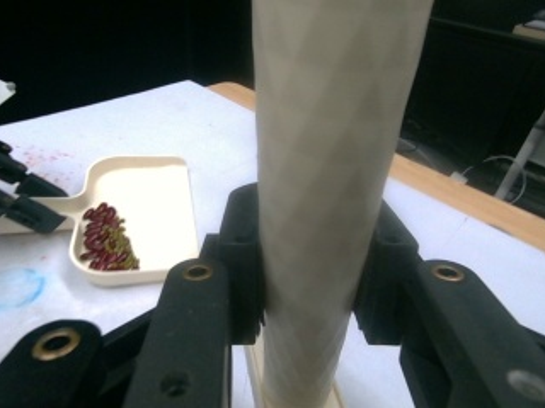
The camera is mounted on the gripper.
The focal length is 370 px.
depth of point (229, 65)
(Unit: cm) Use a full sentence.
By my estimate, point (229, 65) is 152.5 cm from the camera.

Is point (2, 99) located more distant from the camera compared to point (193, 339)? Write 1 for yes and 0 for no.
1

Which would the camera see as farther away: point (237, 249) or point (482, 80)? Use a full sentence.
When point (237, 249) and point (482, 80) are compared by camera distance, the farther is point (482, 80).

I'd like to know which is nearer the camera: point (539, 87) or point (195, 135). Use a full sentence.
Of point (195, 135) and point (539, 87), the one nearer the lens is point (195, 135).

